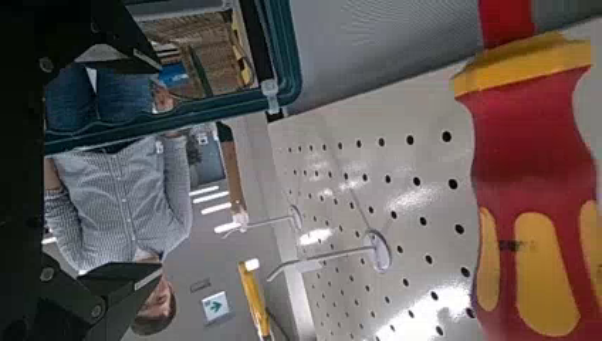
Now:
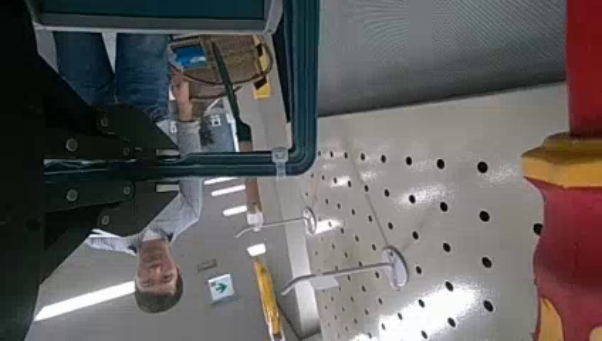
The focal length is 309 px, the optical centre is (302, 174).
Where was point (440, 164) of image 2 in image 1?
[410, 140]
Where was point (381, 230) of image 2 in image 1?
[363, 216]
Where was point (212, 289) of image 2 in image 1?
[206, 308]
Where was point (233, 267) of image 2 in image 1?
[226, 284]
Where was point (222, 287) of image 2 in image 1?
[216, 306]
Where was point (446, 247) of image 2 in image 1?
[422, 221]
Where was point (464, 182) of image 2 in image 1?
[432, 154]
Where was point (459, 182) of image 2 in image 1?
[427, 155]
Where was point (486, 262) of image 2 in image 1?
[459, 228]
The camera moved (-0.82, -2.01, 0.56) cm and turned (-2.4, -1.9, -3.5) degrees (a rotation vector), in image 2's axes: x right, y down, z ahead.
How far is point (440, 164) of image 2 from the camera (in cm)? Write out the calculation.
Match in image 1: (410, 140)
Lens distortion: small
Corrected for the turn = (410, 140) rotated by (2.4, 1.9, 3.5) degrees = (425, 133)
Shift in y = 133 - 164 = -31 px
Pixels from centre = 133 - 174 = -41 px
Depth = (focal length * move down - pixels from centre * move ahead) / shift = (309 * (-2.01) - (-41) * 0.56) / (-31) = (-621.09 - (-22.96)) / (-31) = -598.13 / (-31) = 19.3 cm
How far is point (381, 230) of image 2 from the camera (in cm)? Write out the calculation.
Match in image 1: (363, 216)
Lens distortion: small
Corrected for the turn = (363, 216) rotated by (2.4, 1.9, 3.5) degrees = (371, 207)
Shift in y = 207 - 230 = -23 px
Pixels from centre = 207 - 174 = 33 px
Depth = (focal length * move down - pixels from centre * move ahead) / shift = (309 * (-2.01) - 33 * 0.56) / (-23) = (-621.09 - 18.48) / (-23) = -639.57 / (-23) = 27.8 cm
